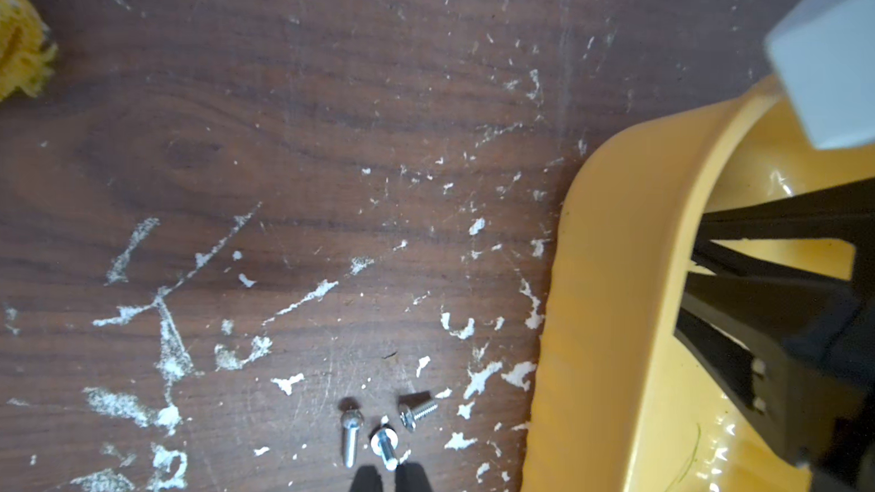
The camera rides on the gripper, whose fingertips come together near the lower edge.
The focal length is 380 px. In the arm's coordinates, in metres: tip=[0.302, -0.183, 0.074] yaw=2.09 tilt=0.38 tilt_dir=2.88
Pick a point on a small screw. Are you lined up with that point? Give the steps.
Small screw: pixel (410, 413)
Spot straight below the gripper: (341, 372)
Gap right in the image ≈ 0.029 m
Gap up in the image ≈ -0.020 m
Image right, in the arm's axes = (cos(yaw), sin(yaw)) = (cos(2.09), sin(2.09)) = (-0.496, 0.868)
Image up, in the arm's axes = (-sin(yaw), cos(yaw)) = (-0.868, -0.496)
Move = gap right × image right + gap up × image up = 0.029 × (-0.496, 0.868) + (-0.020) × (-0.868, -0.496) = (0.003, 0.035) m
Goal = tip + move = (0.302, -0.183) + (0.003, 0.035) = (0.305, -0.148) m
Distance to move = √(0.003² + 0.035²) = 0.035 m
Lined up (within 0.02 m)? 0.035 ≥ 0.02, so no
